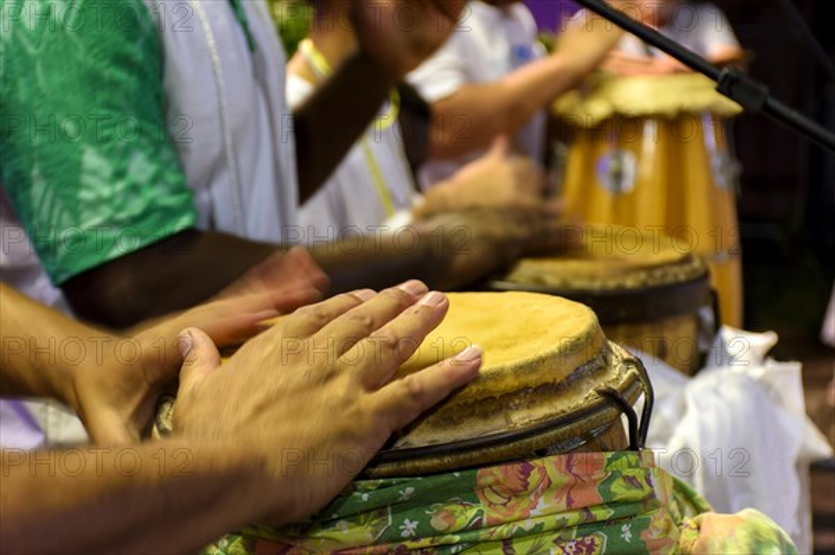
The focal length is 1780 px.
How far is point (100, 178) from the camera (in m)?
1.169
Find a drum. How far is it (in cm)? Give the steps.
Pixel: (517, 388)
Opposite edges: (153, 434), (642, 367)
Size in pixels = √((642 - 153)² + (434 - 367)²) = 494 px
Physical size ≈ 27.0 cm
Distance from the camera = focal length × physical size / size in pixels = 1780 × 27.0 / 494 = 97.3 cm
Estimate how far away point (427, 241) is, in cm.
137.1
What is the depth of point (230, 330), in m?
1.031
